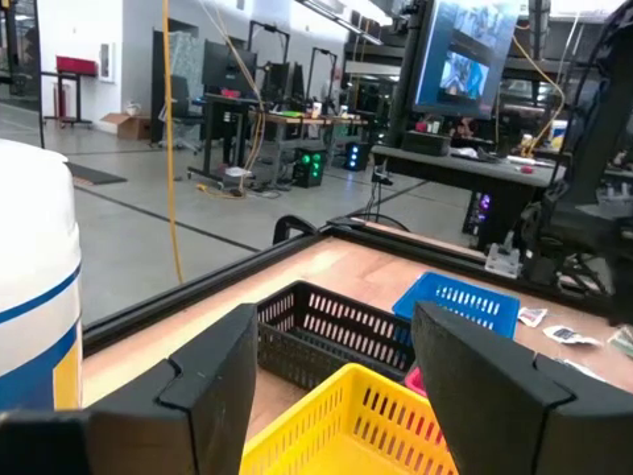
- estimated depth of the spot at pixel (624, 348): 0.56 m
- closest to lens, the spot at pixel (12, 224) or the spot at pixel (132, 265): the spot at pixel (12, 224)
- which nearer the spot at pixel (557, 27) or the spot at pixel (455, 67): the spot at pixel (455, 67)
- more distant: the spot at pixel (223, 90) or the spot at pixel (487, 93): the spot at pixel (223, 90)
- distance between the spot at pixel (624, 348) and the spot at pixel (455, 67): 0.94 m
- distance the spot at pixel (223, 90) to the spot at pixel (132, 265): 2.61 m
